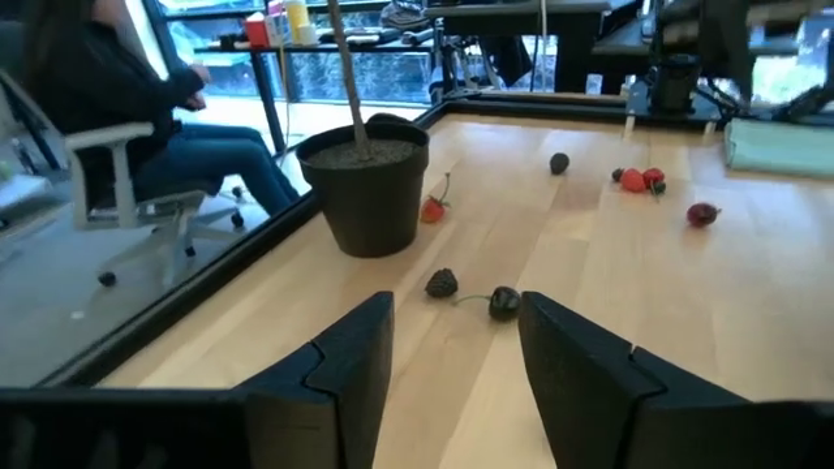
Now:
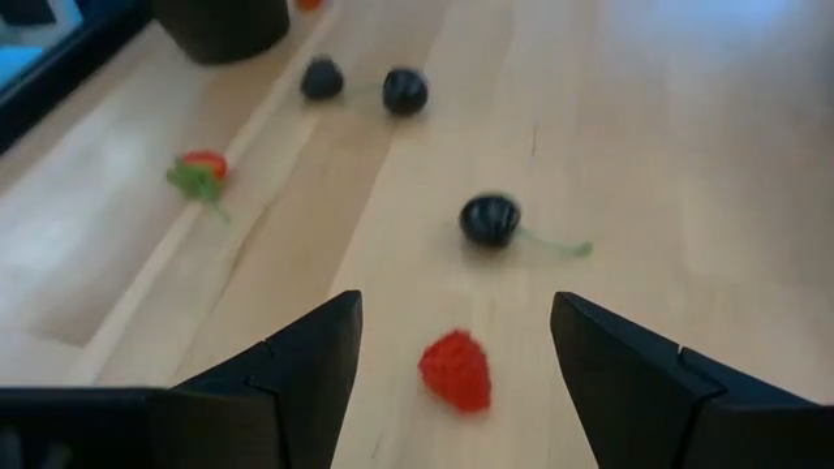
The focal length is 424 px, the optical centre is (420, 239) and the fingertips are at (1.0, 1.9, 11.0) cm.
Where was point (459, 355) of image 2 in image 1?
out of view
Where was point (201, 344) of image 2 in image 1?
out of view
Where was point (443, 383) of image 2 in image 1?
out of view
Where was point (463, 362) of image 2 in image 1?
out of view
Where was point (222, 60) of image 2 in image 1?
[364, 255]
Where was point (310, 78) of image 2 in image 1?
[433, 282]
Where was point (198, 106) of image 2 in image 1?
[346, 286]
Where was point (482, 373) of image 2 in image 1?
out of view
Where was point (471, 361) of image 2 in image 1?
out of view
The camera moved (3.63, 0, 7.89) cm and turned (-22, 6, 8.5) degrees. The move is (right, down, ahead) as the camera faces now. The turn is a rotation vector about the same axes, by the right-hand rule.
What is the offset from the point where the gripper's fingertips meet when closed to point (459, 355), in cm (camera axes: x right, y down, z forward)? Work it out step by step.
Same point in image 1: out of view, so can't triangulate
Depth by eye ≈ 14.2 cm
Right of the camera = (x − centre x) × depth / focal length = (459 − 420) × 14.2 / 424 = 1.3 cm
Down from the camera = (y − centre y) × depth / focal length = (355 − 239) × 14.2 / 424 = 3.9 cm
From the fingertips = (right, down, depth) − fingertips = (1.3, 3.9, 14.2) − (1.0, 1.9, 11.0) = (0.3, 2.0, 3.2) cm
Is that point where the fingertips would close? no
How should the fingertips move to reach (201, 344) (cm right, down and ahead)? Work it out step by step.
Same point in image 1: out of view, so can't triangulate
Depth by eye ≈ 16.8 cm
Right of the camera = (x − centre x) × depth / focal length = (201 − 420) × 16.8 / 424 = -8.7 cm
Down from the camera = (y − centre y) × depth / focal length = (344 − 239) × 16.8 / 424 = 4.2 cm
From the fingertips = (right, down, depth) − fingertips = (-8.7, 4.2, 16.8) − (1.0, 1.9, 11.0) = (-9.7, 2.3, 5.8) cm
Is that point where the fingertips would close? no
